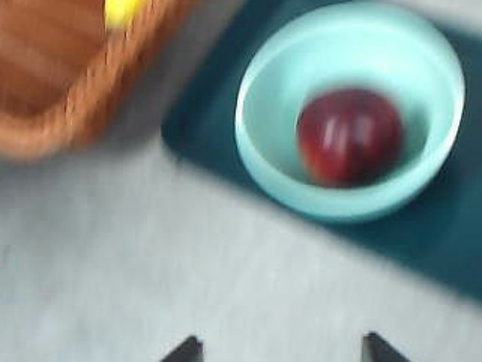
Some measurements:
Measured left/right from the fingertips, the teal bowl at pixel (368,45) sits 0.051 meters to the right.
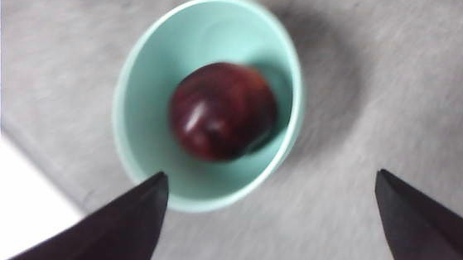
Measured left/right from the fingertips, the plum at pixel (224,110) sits 0.027 meters to the left.
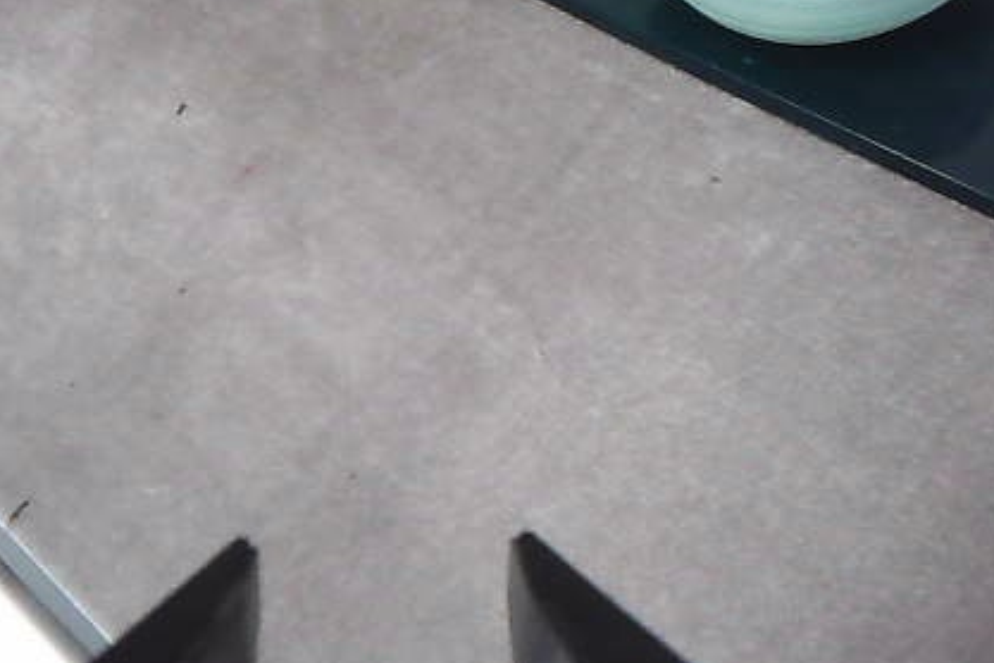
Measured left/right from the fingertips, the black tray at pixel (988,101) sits 0.175 meters to the right.
